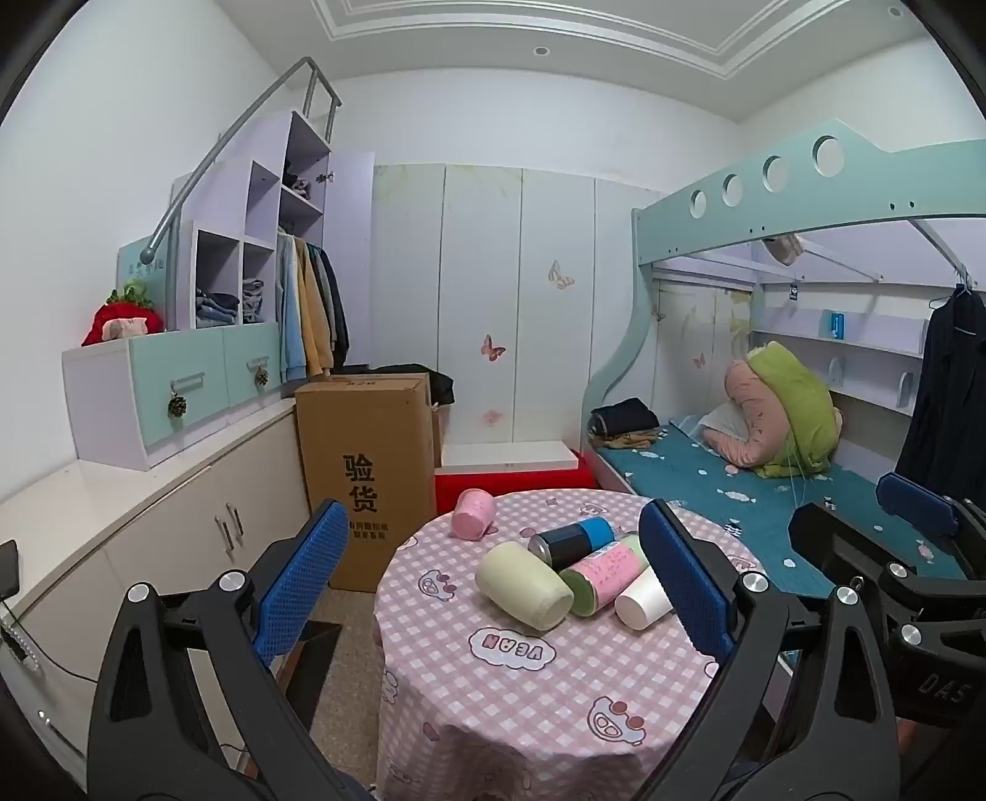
Can the hand, opened 32 mm, get around the pink cup?
nope
If I'm looking through this camera, how far away is the cardboard box at <364, 429>? (in millimetres)
1175
Range to the pink cup? (in millimetres)
571
Find the distance between the cardboard box at <364, 429> and the pink cup at <474, 512>. (in millimetres)
721
